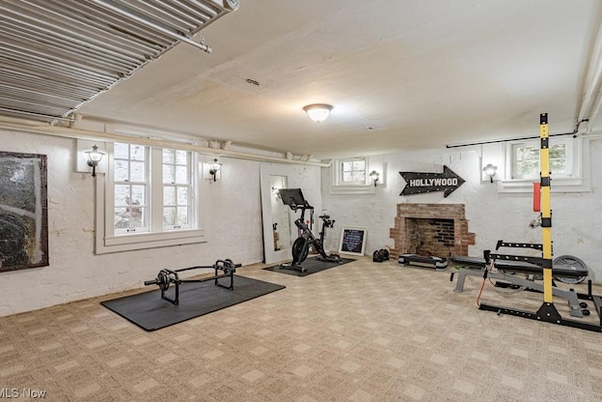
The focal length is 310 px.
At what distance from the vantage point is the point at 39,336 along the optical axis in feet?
10.7

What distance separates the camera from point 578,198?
541cm

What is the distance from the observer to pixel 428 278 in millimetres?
5636

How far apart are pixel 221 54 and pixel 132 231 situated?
12.4ft

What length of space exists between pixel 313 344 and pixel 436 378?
112cm

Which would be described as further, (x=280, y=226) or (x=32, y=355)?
(x=280, y=226)

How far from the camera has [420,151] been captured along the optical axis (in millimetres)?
7206

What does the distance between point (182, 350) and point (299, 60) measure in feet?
9.28

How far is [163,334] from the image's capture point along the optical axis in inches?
130

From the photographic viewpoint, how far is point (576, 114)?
13.9ft

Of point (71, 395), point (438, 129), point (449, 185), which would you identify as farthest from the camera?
point (449, 185)

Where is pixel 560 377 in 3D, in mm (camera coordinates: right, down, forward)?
(2056, 1397, 2484)

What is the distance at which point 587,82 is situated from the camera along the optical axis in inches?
120

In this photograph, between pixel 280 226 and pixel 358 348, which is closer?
pixel 358 348

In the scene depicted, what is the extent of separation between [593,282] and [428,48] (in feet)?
18.2

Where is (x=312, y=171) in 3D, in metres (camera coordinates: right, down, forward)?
(0.31, -0.81, 8.58)

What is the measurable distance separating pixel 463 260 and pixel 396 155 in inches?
123

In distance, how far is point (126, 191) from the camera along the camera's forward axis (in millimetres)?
5089

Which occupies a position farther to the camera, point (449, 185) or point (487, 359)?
point (449, 185)

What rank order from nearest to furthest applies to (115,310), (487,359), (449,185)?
(487,359), (115,310), (449,185)

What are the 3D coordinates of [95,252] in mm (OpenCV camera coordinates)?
(-3010, 757, 4581)

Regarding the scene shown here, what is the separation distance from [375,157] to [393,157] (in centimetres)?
46

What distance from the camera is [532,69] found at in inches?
109
